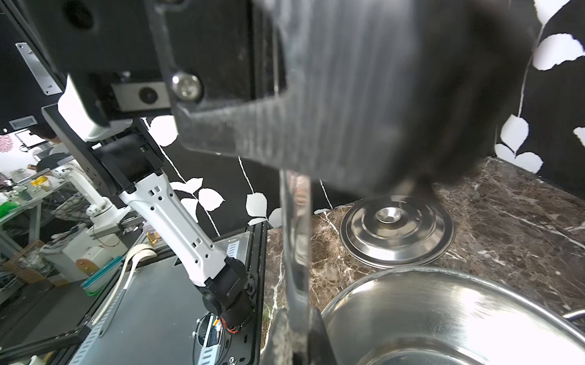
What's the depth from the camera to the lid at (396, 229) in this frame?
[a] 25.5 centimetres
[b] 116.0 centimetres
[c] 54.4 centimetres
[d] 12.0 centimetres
[c]
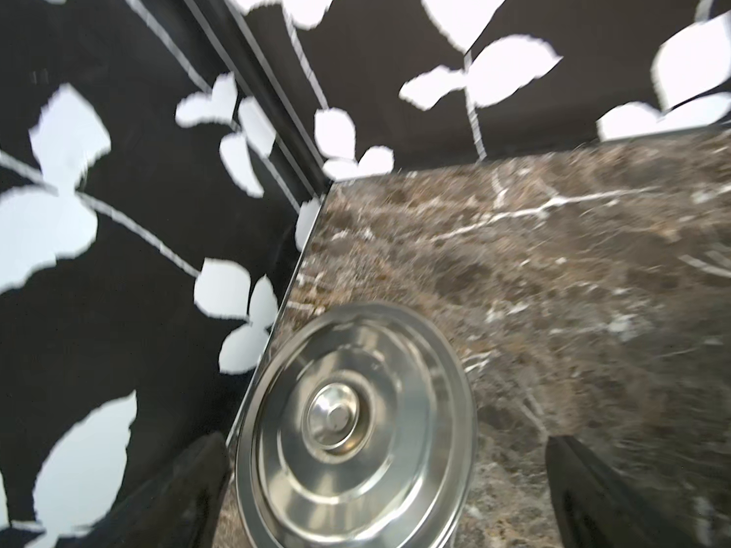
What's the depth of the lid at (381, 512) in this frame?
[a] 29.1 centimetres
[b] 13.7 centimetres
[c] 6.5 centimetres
[a]
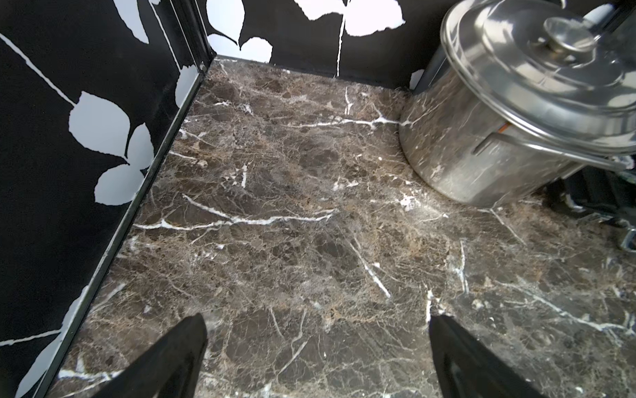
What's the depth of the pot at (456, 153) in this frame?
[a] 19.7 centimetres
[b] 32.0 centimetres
[b]
